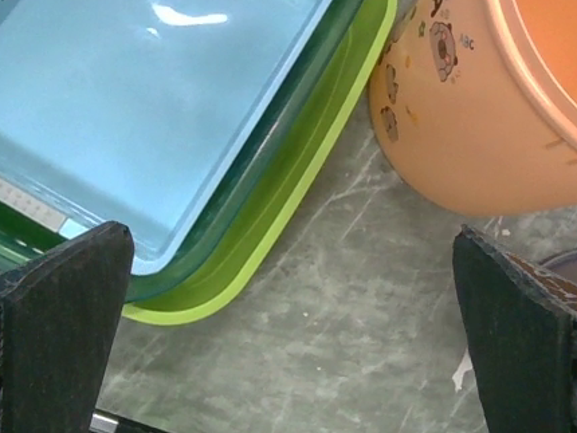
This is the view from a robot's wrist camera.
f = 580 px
Q: Suppose someone pokes the blue basket at pixel (75, 71) so it slides right in the picture; does it go toward the centre or away from the centre of the frame?
A: toward the centre
Q: To remove the part of the blue basket at pixel (75, 71) from the shot by discarding one half, right or left, which half goes?
A: left
